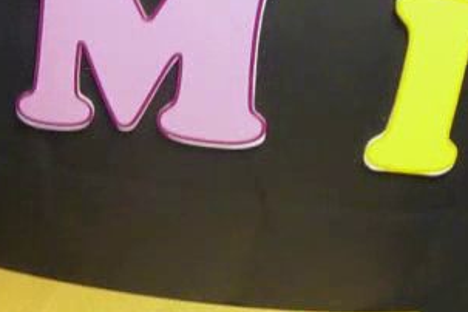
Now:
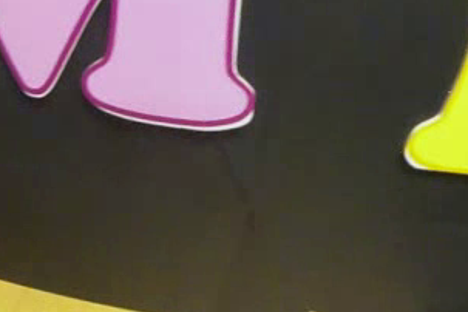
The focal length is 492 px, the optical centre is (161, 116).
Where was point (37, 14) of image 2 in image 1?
[129, 76]
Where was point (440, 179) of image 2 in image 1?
[394, 178]
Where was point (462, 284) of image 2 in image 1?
[421, 261]
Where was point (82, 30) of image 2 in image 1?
[158, 85]
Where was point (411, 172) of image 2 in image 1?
[371, 173]
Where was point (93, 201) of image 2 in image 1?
[156, 204]
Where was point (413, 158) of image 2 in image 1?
[370, 163]
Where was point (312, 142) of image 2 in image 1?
[303, 154]
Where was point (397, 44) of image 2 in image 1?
[352, 88]
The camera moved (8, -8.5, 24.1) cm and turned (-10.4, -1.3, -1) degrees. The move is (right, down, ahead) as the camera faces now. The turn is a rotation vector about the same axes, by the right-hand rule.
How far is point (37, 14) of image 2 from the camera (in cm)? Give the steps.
Match in image 1: (129, 76)
Lens distortion: too large to triangulate
Depth ≈ 40.7 cm
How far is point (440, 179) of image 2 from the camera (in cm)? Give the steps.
Match in image 1: (394, 178)
Lens distortion: too large to triangulate
Depth ≈ 43.4 cm
